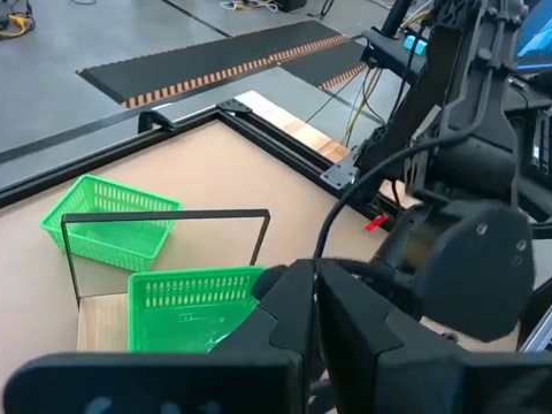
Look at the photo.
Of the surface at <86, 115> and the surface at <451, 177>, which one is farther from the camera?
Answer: surface at <86, 115>
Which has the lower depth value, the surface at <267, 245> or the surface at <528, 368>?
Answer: surface at <528, 368>
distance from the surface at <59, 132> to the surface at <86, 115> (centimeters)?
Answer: 21.0
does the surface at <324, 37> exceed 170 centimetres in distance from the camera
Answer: Yes
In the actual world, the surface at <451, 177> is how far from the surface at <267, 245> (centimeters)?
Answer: 37.7
